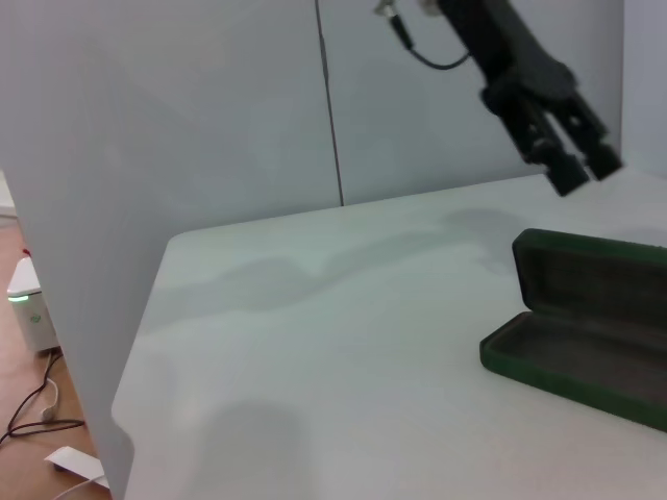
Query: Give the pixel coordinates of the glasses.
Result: I can't tell, because I don't see any glasses.
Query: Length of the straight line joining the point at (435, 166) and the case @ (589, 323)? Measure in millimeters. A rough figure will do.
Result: 410mm
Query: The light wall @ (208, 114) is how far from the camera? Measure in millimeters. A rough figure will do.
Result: 754mm
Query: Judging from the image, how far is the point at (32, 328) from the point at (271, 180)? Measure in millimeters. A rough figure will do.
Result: 1580mm
